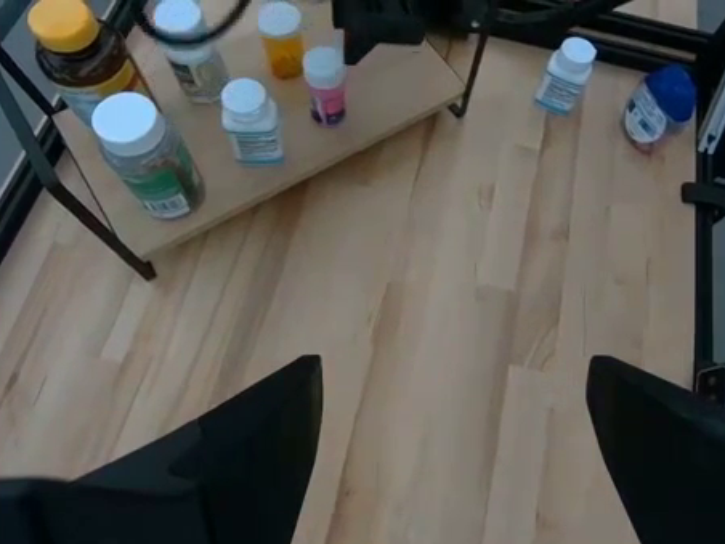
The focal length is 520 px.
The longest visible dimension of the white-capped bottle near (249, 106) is 8.6 centimetres.
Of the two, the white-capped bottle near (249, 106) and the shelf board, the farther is the shelf board.
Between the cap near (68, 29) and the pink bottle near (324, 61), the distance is 20.8 centimetres.
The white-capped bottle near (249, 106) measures 4.9 centimetres across.
